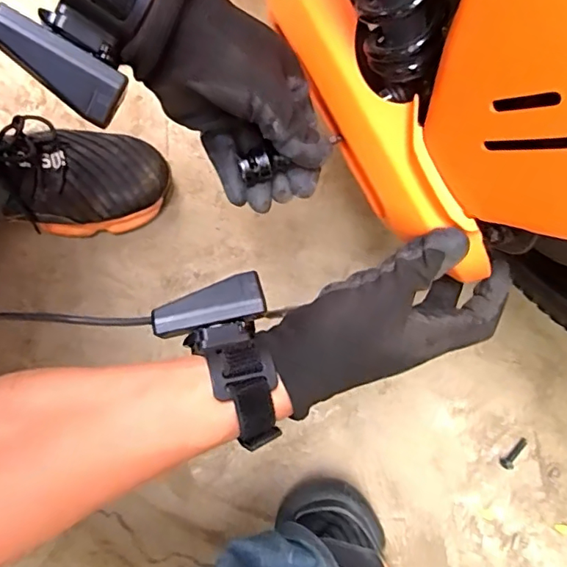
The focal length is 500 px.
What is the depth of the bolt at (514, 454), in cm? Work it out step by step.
Endpoints: (501, 466), (527, 441)
Physical size ~ 3.4 cm
Size in the image = sqrt((527 - 501)**2 + (466 - 441)**2) = 36 px
Depth = focal length * physical size / size in the image = 500 * 3.4 / 36 = 47.2 cm
